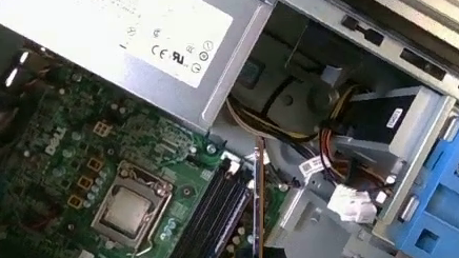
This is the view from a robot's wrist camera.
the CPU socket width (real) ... 50 millimetres
